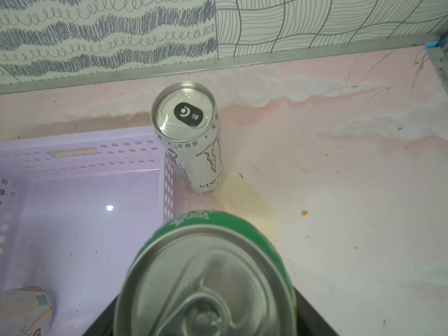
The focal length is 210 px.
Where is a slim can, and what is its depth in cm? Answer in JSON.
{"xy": [185, 116], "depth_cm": 16.5}
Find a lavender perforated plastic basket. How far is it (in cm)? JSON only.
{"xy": [58, 204], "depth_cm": 31.1}
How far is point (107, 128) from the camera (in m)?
0.349
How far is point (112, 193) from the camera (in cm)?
30.7
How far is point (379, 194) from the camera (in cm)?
26.8
